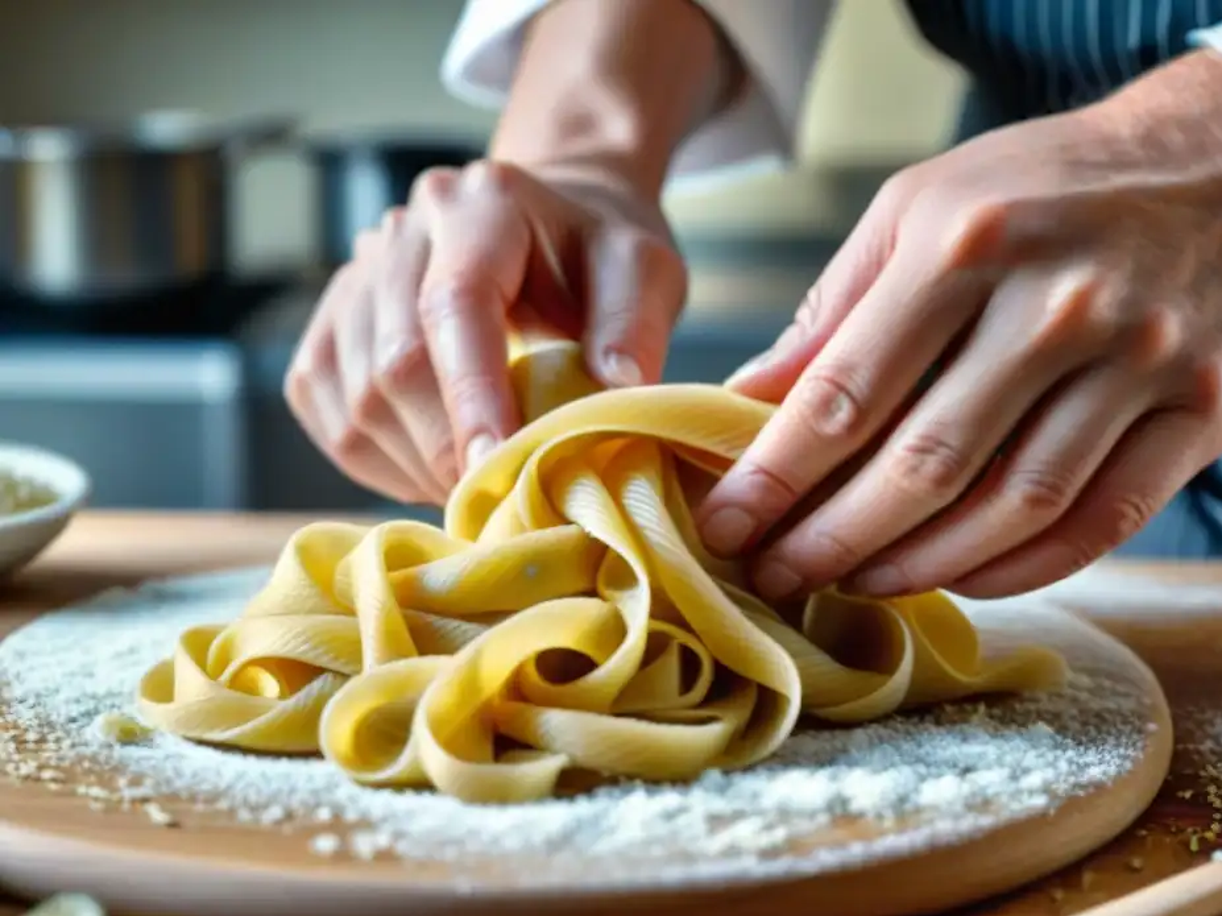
Based on the photo, the length of the pale yellow pasta dough located at (558, 617) is estimated at 24.0 centimeters.
In this image, the depth of the pale yellow pasta dough located at (558, 617) is roughly 69.7 centimeters.
